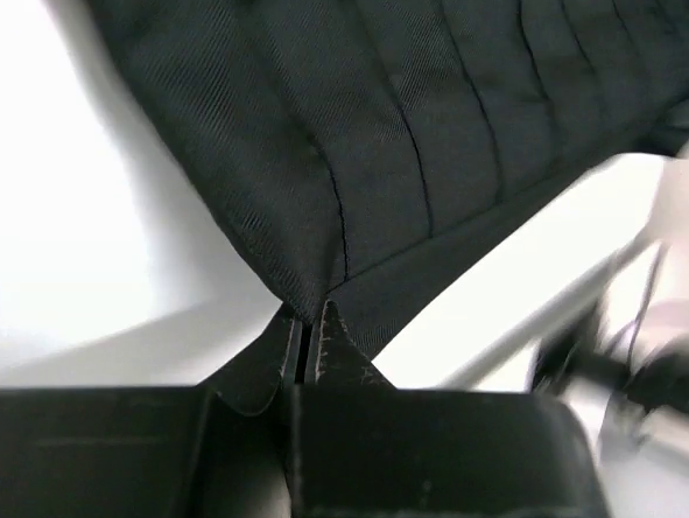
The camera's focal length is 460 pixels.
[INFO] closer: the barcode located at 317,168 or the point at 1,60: barcode not visible
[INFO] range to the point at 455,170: 231 mm
